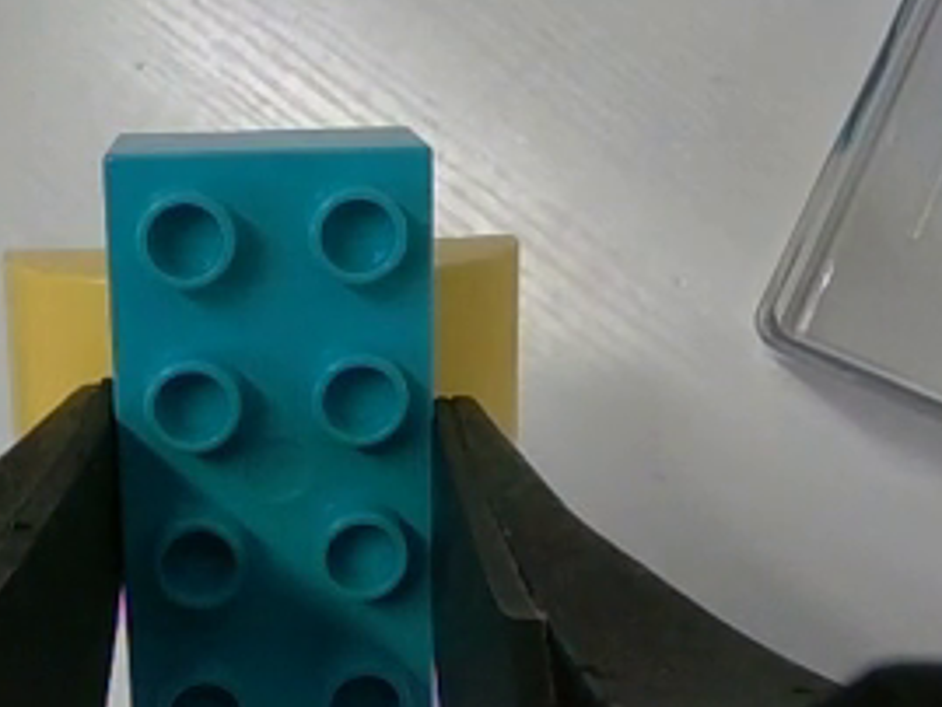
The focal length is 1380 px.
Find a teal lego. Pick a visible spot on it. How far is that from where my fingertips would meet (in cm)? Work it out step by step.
Where the fingertips would meet: pixel (277, 426), depth ≈ 14.9 cm
Teal lego: pixel (274, 250), depth ≈ 13.1 cm
Forward = object depth - fingertip depth = 13.1 - 14.9 = -1.8 cm
Right of the fingertips ≈ 0.0 cm
Down from the fingertips ≈ -1.9 cm
Total distance = √(forward² + right² + down²) = √((-1.8)² + 0.0² + (-1.9)²) = 2.6 cm
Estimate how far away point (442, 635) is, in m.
0.124
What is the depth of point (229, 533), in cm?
13.1
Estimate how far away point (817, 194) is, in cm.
31.7
